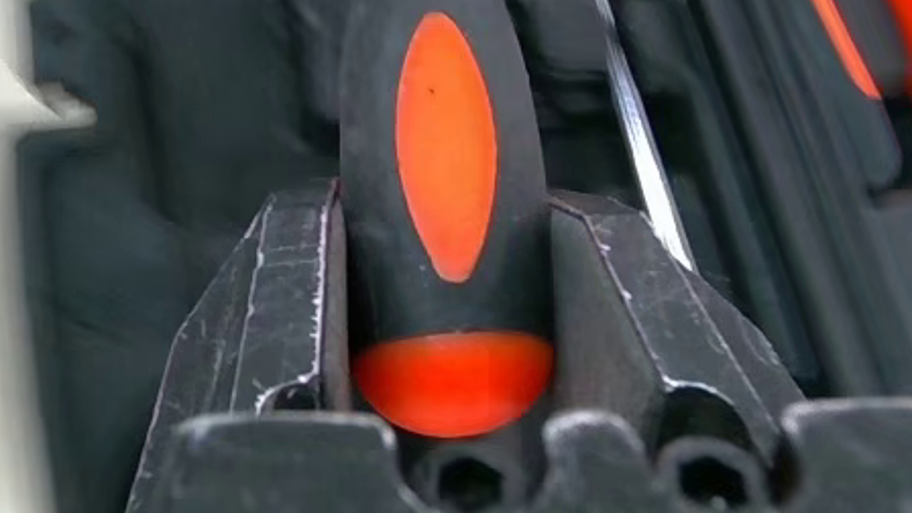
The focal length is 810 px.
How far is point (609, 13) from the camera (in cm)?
16.7
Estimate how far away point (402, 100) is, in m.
0.092
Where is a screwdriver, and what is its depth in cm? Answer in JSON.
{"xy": [442, 163], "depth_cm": 9.1}
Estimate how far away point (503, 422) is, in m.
0.085
